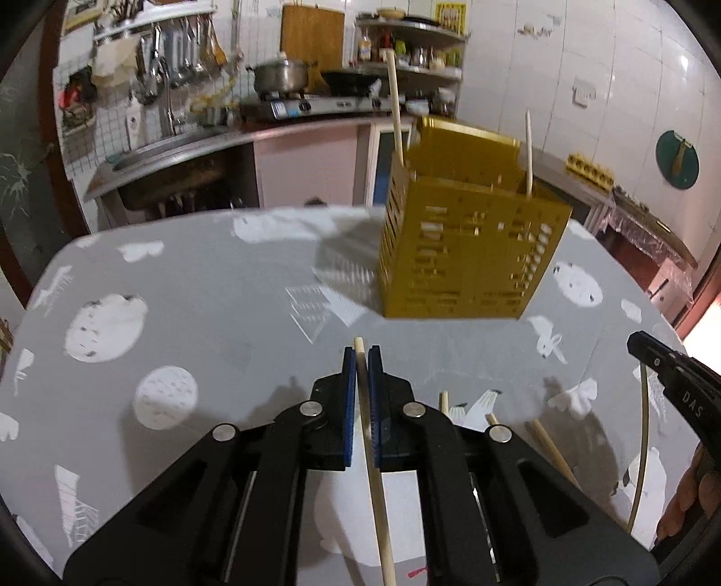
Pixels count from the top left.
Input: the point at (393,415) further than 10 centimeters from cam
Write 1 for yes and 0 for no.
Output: 0
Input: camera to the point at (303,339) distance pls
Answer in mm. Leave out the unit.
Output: 225
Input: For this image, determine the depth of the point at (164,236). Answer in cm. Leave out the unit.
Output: 31.3
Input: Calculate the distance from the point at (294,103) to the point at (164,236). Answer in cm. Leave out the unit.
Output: 87.3
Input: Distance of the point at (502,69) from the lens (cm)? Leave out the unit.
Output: 119.4
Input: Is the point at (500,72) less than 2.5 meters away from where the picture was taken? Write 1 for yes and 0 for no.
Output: 1
